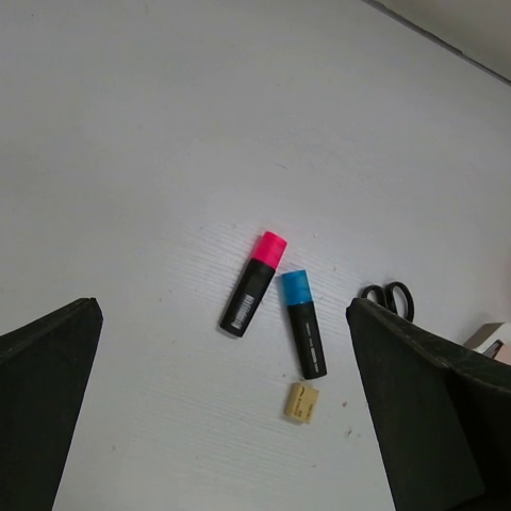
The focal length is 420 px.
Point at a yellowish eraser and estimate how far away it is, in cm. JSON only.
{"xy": [302, 399], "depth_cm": 38.5}
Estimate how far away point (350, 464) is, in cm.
39.7
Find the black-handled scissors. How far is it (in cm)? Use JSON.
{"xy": [382, 295], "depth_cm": 44.1}
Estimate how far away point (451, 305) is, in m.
0.473
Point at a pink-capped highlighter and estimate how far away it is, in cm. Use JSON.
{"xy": [260, 270], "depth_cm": 39.4}
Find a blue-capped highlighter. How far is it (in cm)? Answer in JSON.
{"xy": [295, 281], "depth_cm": 40.4}
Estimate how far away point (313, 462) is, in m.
0.387
